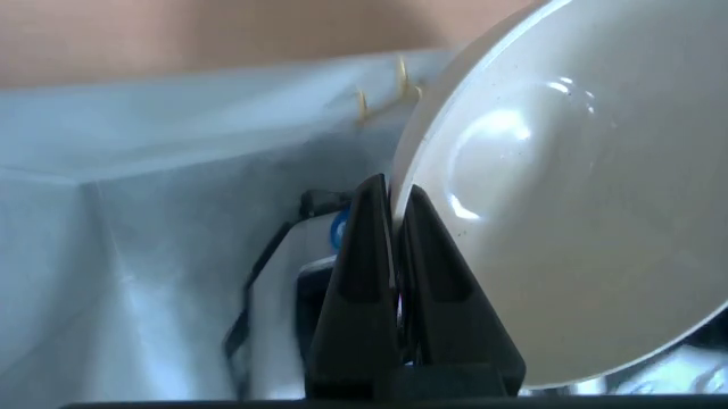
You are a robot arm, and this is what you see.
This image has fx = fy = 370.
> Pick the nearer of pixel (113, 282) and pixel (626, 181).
pixel (626, 181)
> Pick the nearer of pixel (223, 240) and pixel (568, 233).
pixel (568, 233)
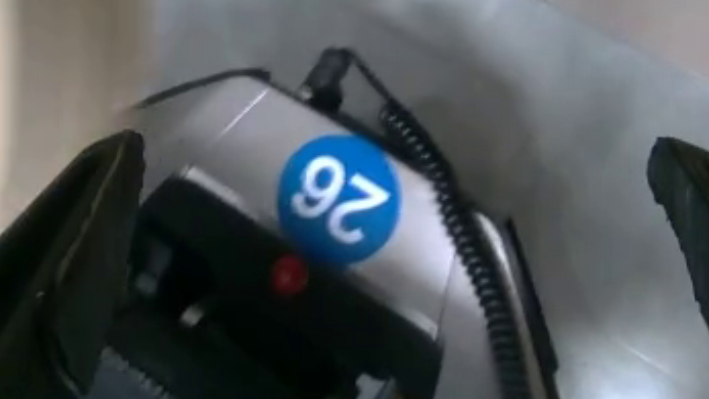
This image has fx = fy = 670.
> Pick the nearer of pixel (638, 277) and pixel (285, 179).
pixel (285, 179)
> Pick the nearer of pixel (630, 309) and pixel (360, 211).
pixel (360, 211)
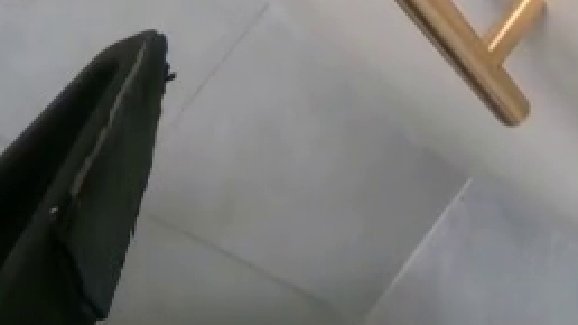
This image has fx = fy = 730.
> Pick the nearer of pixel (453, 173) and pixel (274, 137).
pixel (274, 137)
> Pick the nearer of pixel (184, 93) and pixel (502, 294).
pixel (184, 93)
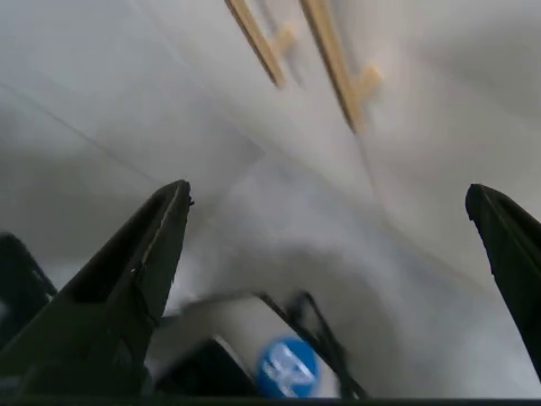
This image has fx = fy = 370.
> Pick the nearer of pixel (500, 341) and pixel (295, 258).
pixel (500, 341)
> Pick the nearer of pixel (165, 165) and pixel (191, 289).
pixel (165, 165)
